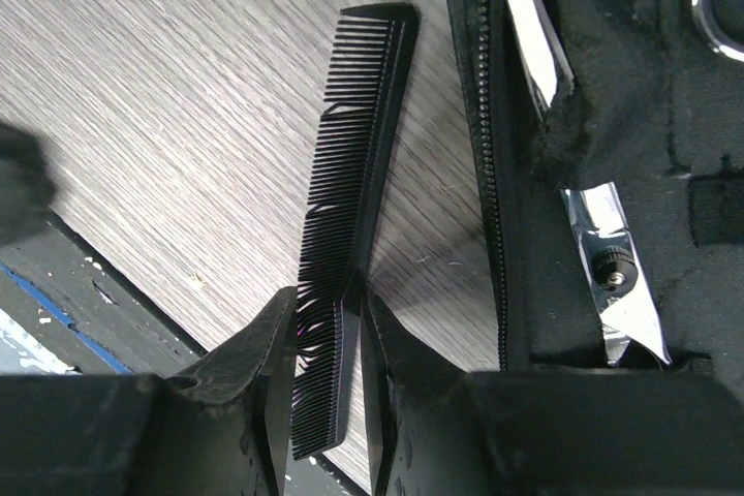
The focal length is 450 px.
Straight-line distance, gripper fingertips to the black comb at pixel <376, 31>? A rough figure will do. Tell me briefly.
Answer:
approx 8 centimeters
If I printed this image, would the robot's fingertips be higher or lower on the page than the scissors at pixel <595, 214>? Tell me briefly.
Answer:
The robot's fingertips are lower in the image.
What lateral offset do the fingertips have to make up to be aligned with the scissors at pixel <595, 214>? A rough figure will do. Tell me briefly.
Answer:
Should be 6 centimeters right.
